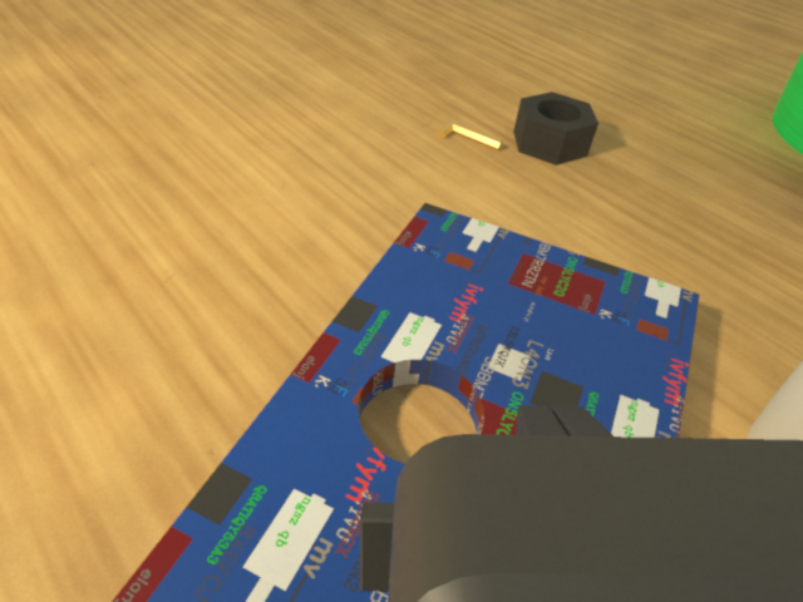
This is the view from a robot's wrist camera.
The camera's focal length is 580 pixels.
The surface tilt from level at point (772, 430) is 87 deg.
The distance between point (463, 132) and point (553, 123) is 1.9 in.
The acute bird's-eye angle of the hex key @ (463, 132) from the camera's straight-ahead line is 59 deg.
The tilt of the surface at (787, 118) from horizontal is 85 deg.
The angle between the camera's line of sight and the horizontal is 45 deg.
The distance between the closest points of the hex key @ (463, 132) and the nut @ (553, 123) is 0.3 in.
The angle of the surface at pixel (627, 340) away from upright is 90 deg.
